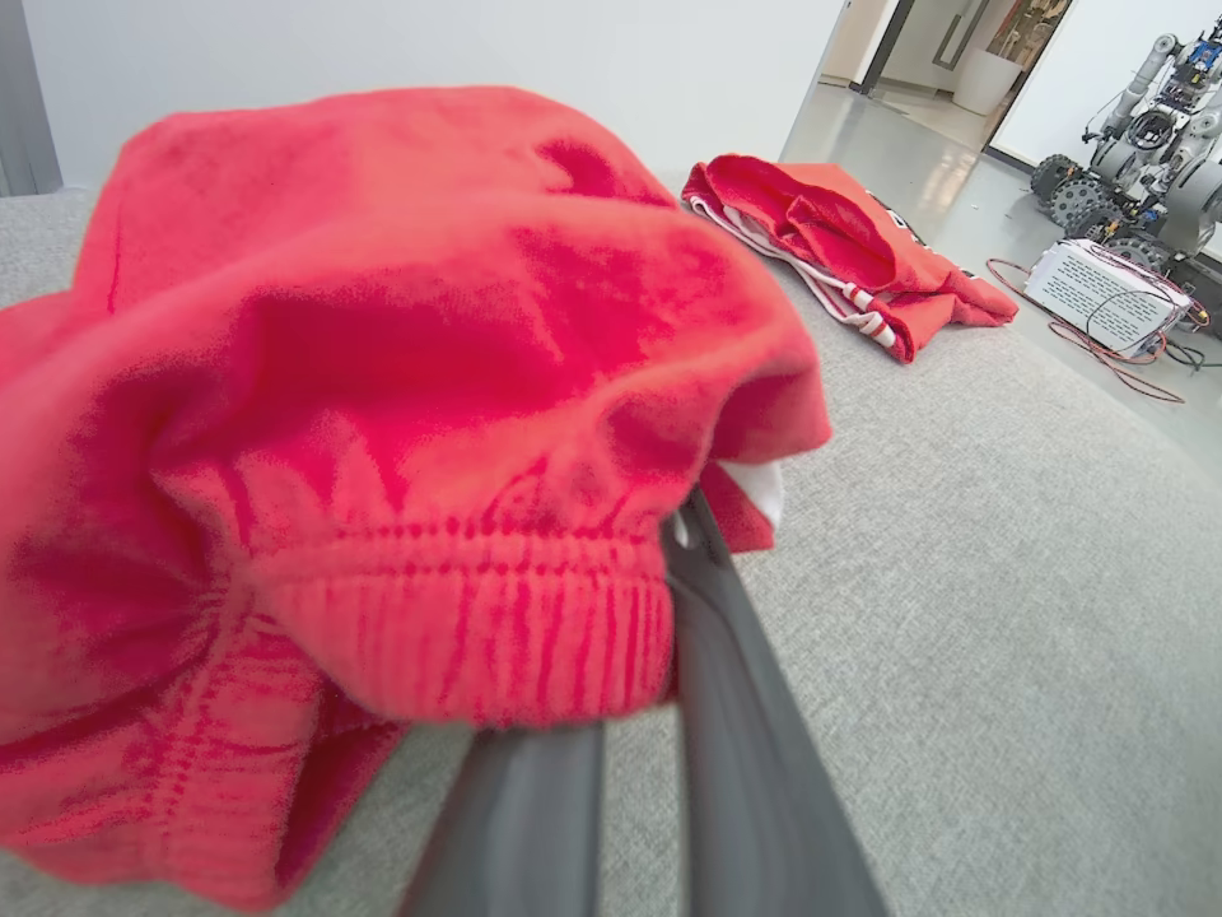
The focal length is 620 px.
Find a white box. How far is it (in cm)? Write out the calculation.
Location: (1106, 293)
Opposite edges: (1041, 255), (1164, 333)
Apparent size = √((1164 − 1041)² + (333 − 255)²) = 146 px
Physical size ≈ 34.5 cm
Distance from the camera = focal length × physical size / apparent size = 620 × 34.5 / 146 = 146.5 cm
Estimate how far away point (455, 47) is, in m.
0.59
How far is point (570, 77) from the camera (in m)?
0.69
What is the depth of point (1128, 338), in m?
1.53
